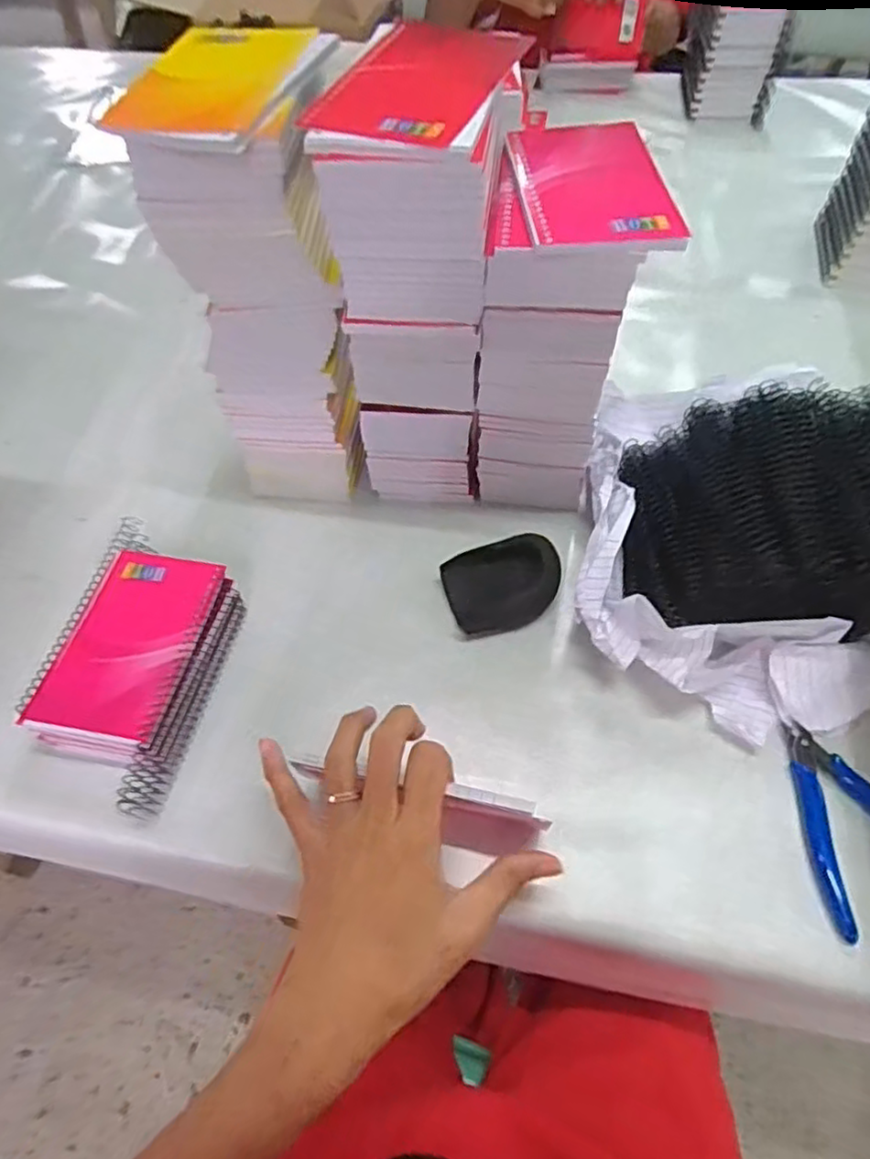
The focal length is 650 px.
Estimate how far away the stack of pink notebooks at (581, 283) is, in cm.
45.7
